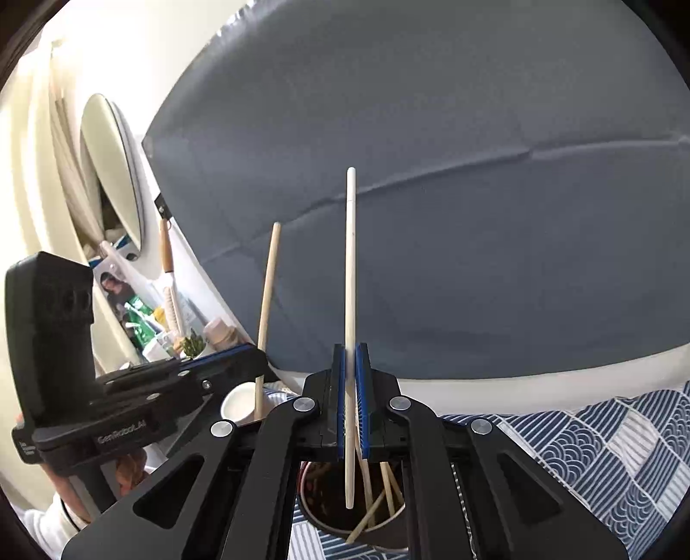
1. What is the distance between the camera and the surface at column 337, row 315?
Around 15.8 in.
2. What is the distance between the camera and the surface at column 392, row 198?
Around 10.2 in.
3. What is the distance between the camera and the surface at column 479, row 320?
Around 11.6 in.
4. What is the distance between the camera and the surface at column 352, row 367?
Around 4.6 in.
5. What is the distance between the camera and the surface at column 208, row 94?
Around 10.4 in.
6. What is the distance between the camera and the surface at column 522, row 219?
Around 8.2 in.
